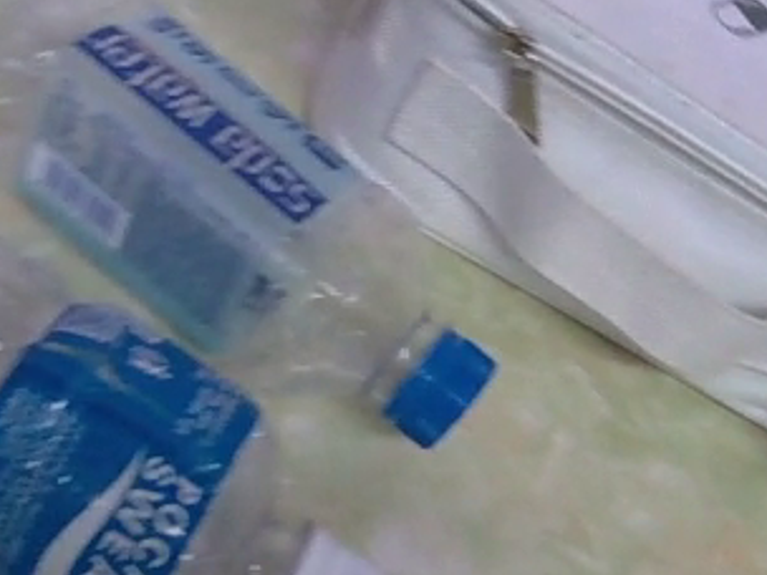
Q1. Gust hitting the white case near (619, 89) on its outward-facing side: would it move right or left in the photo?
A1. left

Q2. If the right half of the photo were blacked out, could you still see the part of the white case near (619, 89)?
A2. no

